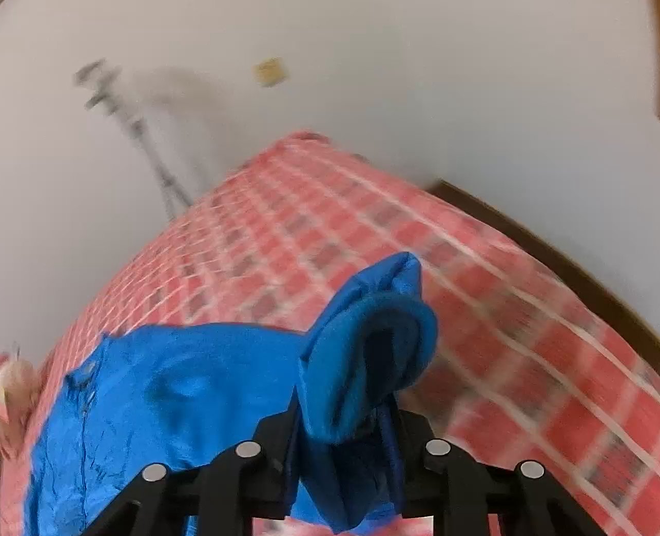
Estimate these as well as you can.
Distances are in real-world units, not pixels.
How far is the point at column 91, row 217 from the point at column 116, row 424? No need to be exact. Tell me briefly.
Roughly 92 cm in a straight line.
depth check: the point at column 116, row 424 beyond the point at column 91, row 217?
No.
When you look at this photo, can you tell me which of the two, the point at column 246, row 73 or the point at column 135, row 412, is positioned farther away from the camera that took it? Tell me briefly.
Probably the point at column 246, row 73.
